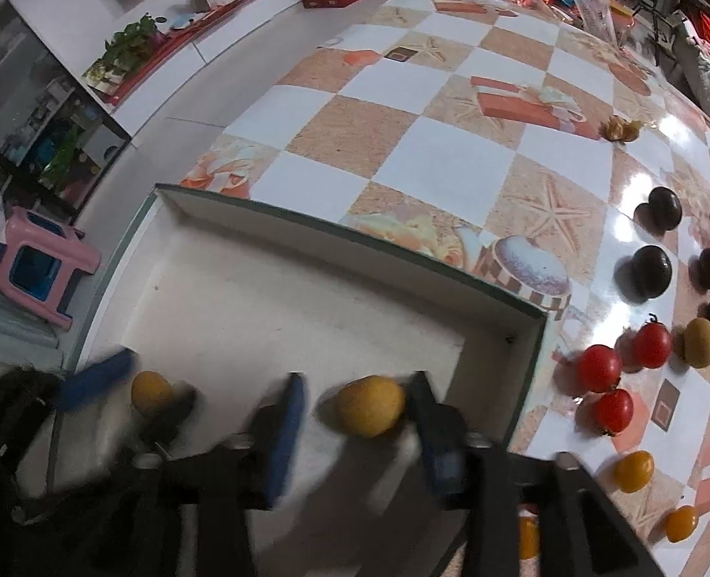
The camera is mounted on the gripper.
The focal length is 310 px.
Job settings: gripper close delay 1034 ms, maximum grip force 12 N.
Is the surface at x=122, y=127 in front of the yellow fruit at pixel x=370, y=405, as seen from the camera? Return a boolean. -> false
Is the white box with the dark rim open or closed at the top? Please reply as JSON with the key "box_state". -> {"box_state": "open"}
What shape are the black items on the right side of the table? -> They are rounded, like slightly oval balls.
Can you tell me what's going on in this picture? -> Dark robotic grippers reach into a shallow white box holding small yellowish-brown round items, on a table with a checked, seashell-patterned cover where small red, orange and black fruits are scattered.
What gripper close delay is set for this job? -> 1034 ms
